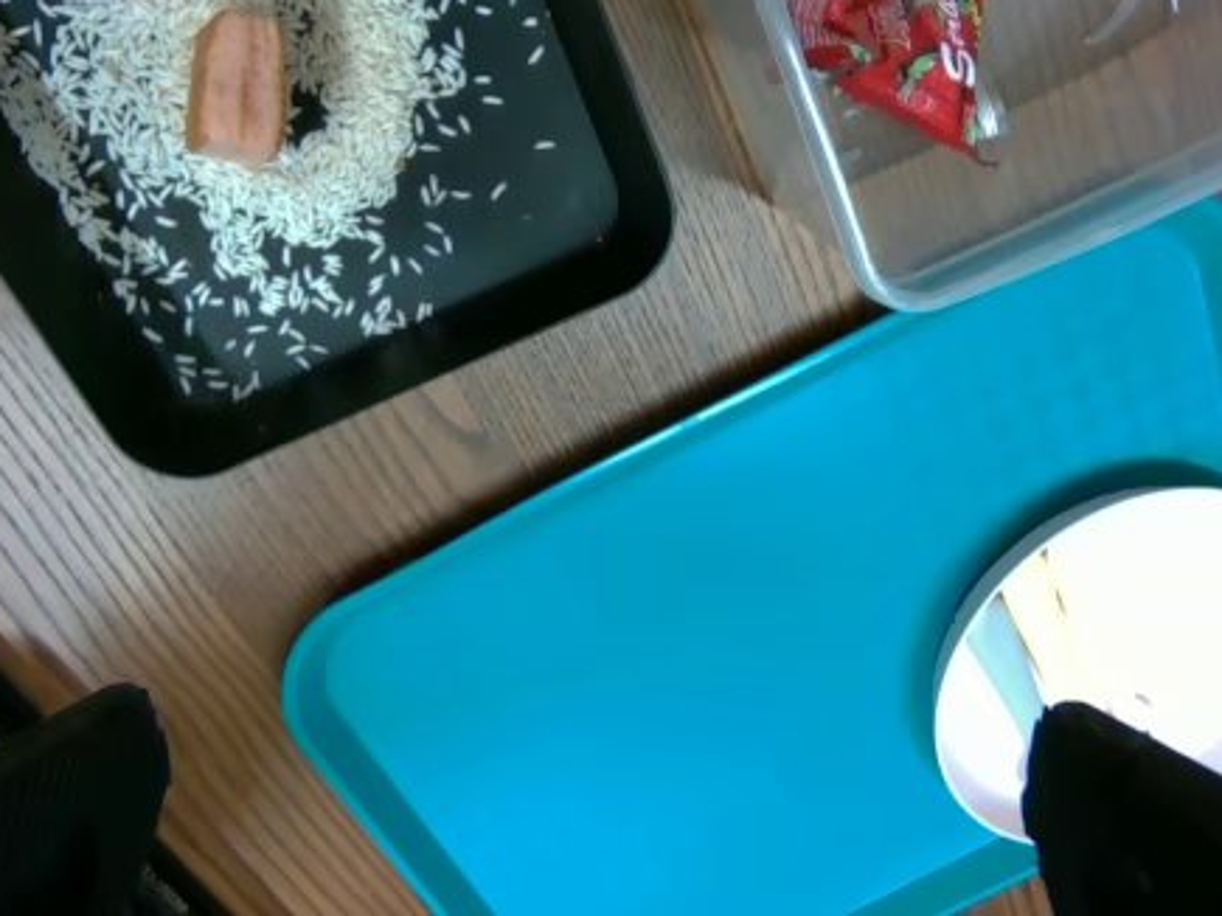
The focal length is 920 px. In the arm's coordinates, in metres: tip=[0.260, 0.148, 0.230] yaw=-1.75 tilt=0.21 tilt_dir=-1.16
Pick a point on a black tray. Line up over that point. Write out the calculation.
Black tray: at (543, 271)
Going straight down, the gripper lands at: (480, 284)
Offset right in the picture ≈ 0.021 m
Offset up in the picture ≈ 0.005 m
Picture right, in the arm's axes = (cos(yaw), sin(yaw)) = (cos(-1.75), sin(-1.75)) = (-0.178, -0.984)
Picture up, in the arm's axes = (-sin(yaw), cos(yaw)) = (0.984, -0.178)
Move = offset right × picture right + offset up × picture up = 0.021 × (-0.178, -0.984) + 0.005 × (0.984, -0.178) = (0.001, -0.022) m
Goal = tip + move = (0.260, 0.148) + (0.001, -0.022) = (0.261, 0.126) m
Distance to move = √(0.001² + (-0.022)²) = 0.022 m
Lined up to begin with (within 0.02 m)? 0.022 ≥ 0.02, so no
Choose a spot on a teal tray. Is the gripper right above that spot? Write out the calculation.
Teal tray: at (611, 706)
Going straight down, the gripper lands at: (480, 284)
Offset right in the picture ≈ 0.049 m
Offset up in the picture ≈ -0.181 m
Picture right, in the arm's axes = (cos(yaw), sin(yaw)) = (cos(-1.75), sin(-1.75)) = (-0.178, -0.984)
Picture up, in the arm's axes = (-sin(yaw), cos(yaw)) = (0.984, -0.178)
Move = offset right × picture right + offset up × picture up = 0.049 × (-0.178, -0.984) + (-0.181) × (0.984, -0.178) = (-0.187, -0.016) m
Goal = tip + move = (0.260, 0.148) + (-0.187, -0.016) = (0.073, 0.132) m
Distance to move = √((-0.187)² + (-0.016)²) = 0.188 m
Lined up (within 0.02 m)? 0.188 ≥ 0.02, so no
